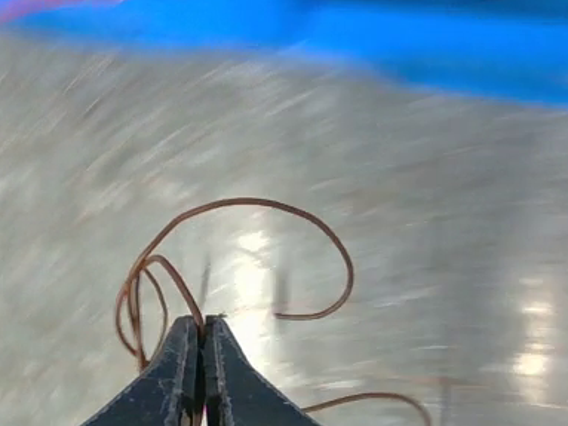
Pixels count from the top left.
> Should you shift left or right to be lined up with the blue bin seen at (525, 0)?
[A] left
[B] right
B
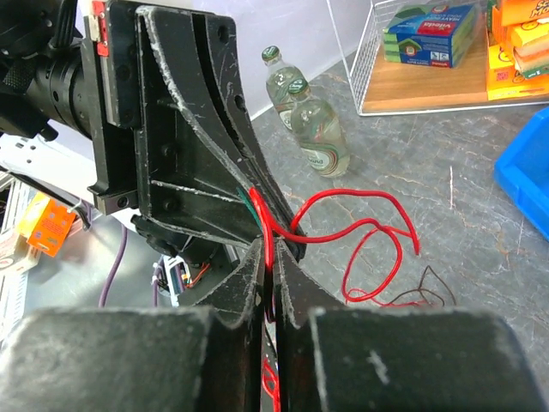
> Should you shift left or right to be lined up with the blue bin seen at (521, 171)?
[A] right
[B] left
A
